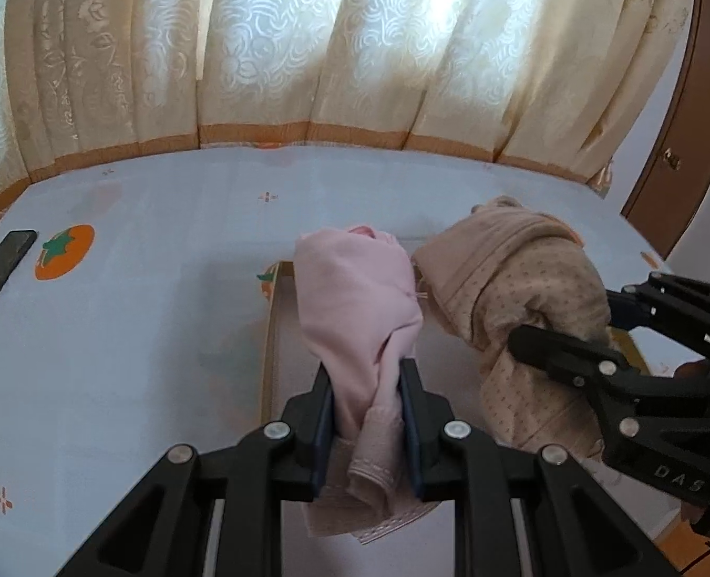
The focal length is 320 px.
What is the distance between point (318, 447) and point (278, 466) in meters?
0.011

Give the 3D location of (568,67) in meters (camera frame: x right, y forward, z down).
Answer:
(0.321, 0.318, -0.338)

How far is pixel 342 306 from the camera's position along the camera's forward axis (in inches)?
4.51

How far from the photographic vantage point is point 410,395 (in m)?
0.091

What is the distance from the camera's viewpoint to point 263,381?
13.7 cm

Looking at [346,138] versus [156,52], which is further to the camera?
[346,138]

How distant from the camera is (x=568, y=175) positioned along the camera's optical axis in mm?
513

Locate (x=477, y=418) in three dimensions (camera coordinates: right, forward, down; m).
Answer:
(0.068, 0.160, 0.073)

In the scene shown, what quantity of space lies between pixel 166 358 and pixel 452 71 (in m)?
0.436

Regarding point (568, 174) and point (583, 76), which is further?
point (568, 174)

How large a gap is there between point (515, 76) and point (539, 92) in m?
0.054

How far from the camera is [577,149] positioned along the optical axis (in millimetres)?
458

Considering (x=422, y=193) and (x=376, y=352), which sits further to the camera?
(x=422, y=193)

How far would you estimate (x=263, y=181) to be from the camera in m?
0.311

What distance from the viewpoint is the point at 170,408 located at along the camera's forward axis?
0.453ft

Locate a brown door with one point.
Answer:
[692, 140]

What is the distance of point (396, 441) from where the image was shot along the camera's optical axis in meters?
0.090

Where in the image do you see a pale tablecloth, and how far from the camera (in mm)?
(167, 350), 162 mm
